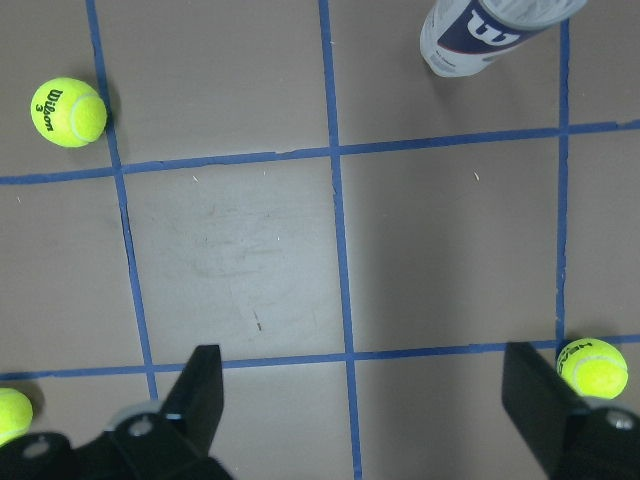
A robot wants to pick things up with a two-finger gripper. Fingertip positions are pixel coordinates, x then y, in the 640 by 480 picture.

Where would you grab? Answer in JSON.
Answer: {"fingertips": [[73, 156], [74, 68]]}

